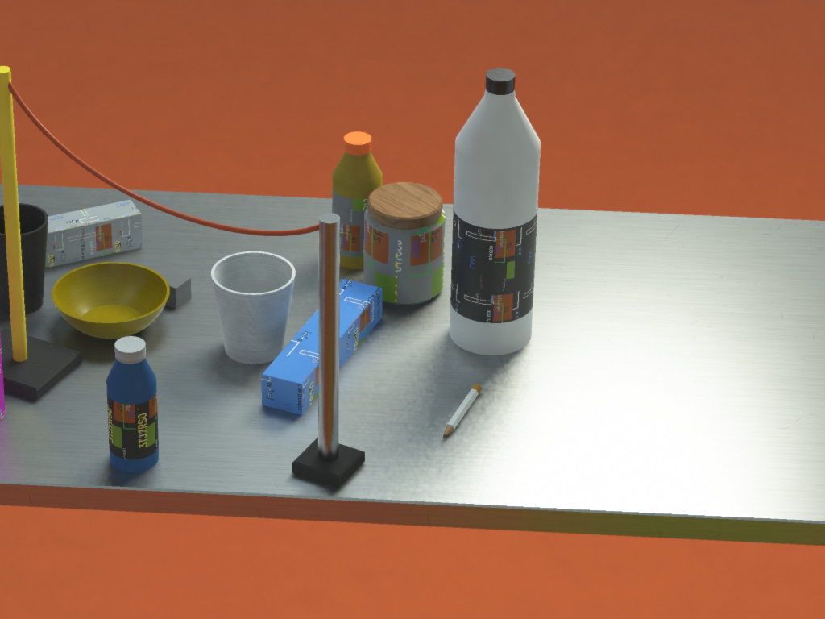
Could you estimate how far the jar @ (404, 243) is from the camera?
It's 10.4 ft away.
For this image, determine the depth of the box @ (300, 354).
Close to 10.0 ft.
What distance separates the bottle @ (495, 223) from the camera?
I'd estimate 10.0 ft.
